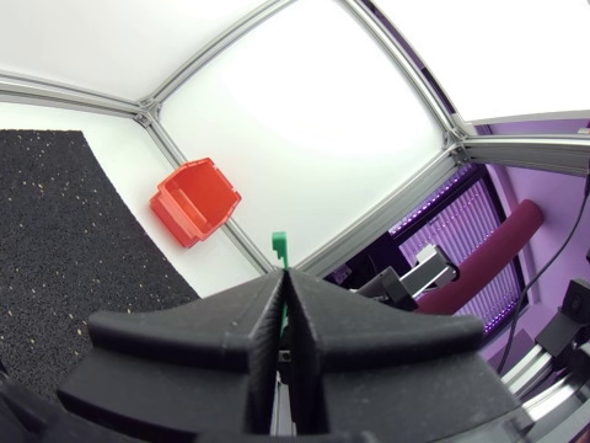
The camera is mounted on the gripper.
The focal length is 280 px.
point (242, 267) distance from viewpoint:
76.9cm
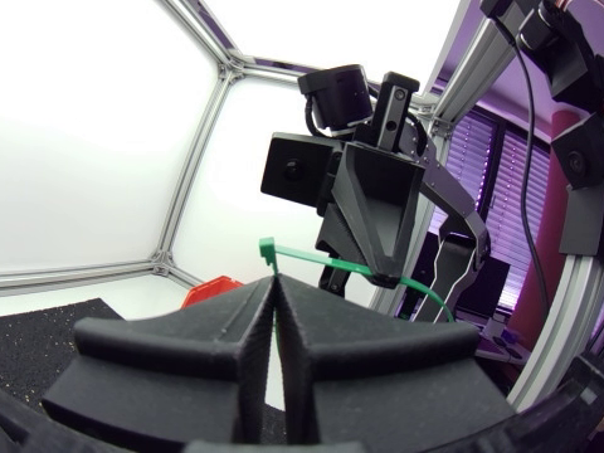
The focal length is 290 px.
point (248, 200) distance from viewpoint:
88.3cm
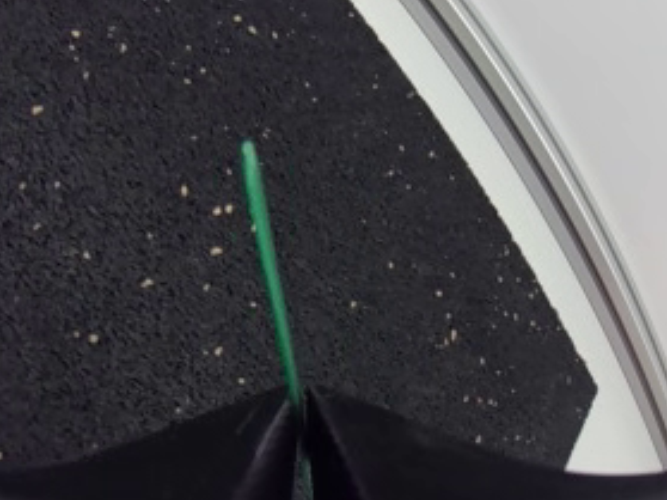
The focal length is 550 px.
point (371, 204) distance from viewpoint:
32.2cm
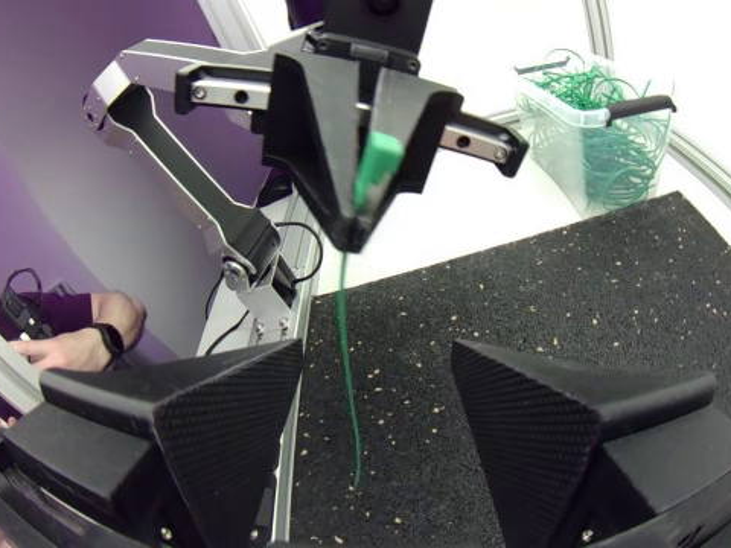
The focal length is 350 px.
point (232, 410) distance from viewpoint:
6.4cm
